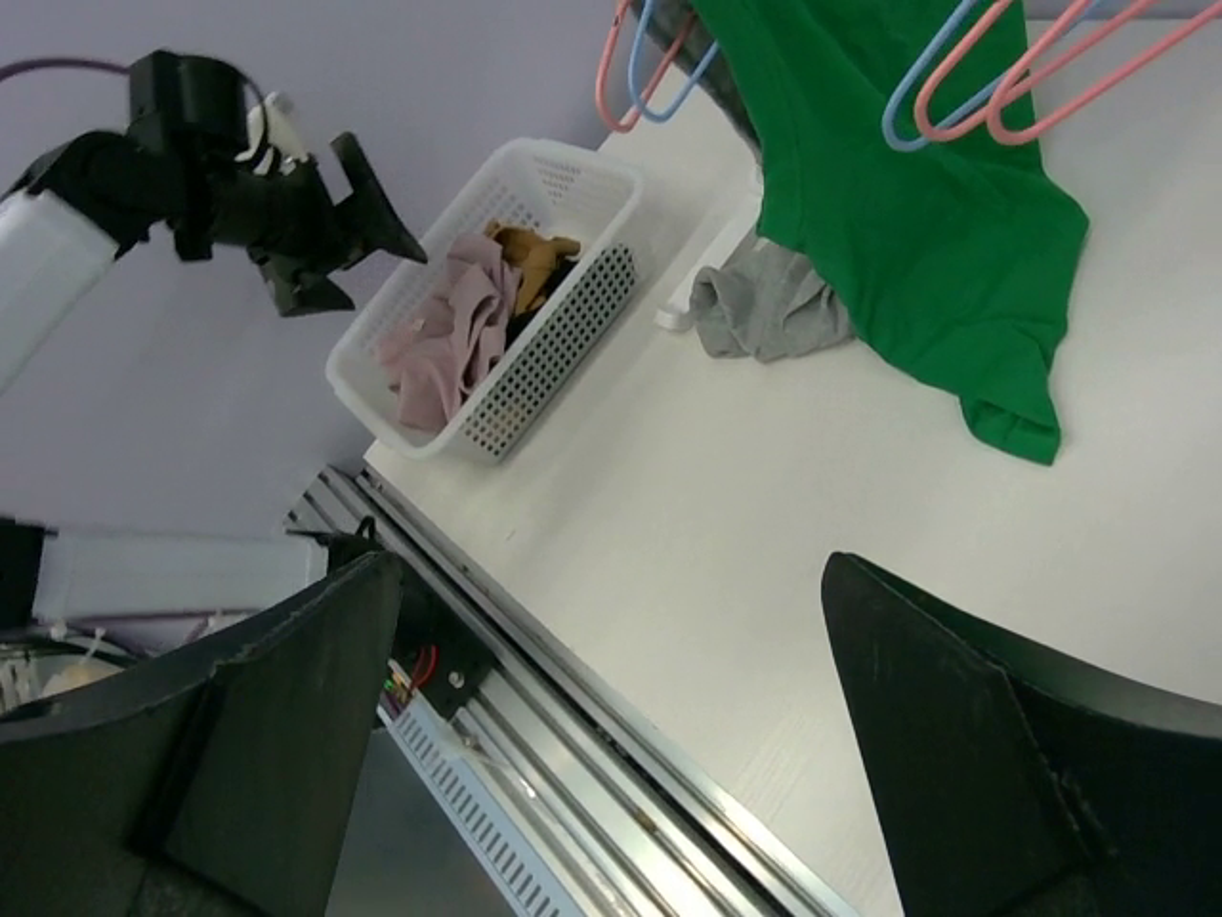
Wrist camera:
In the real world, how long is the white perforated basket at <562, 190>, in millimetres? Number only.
350
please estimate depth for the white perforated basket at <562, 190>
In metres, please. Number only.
0.832
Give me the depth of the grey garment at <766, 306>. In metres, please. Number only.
0.650
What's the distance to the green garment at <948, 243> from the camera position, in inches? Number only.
22.0
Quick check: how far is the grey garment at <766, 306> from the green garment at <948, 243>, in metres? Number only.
0.153
